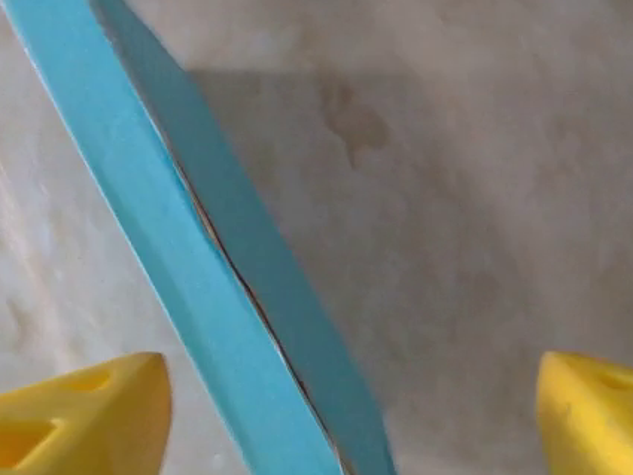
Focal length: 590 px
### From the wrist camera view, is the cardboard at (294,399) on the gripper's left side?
Yep

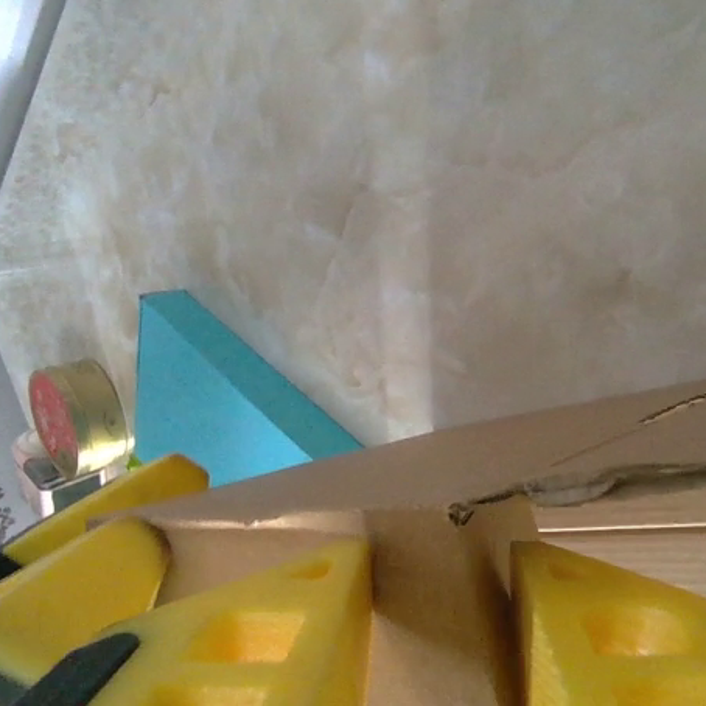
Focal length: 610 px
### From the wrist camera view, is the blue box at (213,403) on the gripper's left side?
Yep

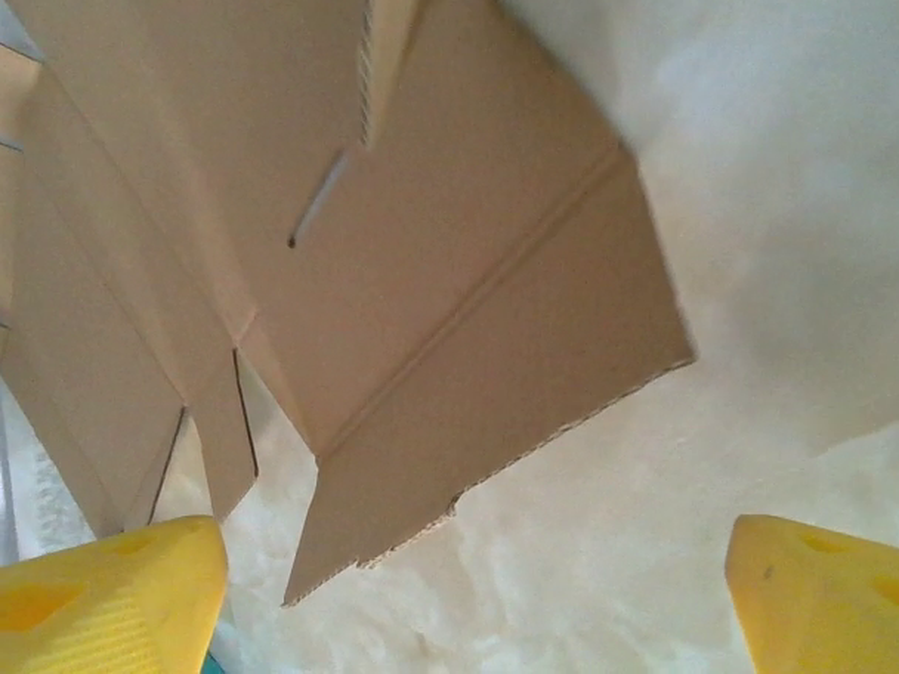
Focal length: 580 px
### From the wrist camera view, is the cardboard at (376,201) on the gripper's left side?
Yep

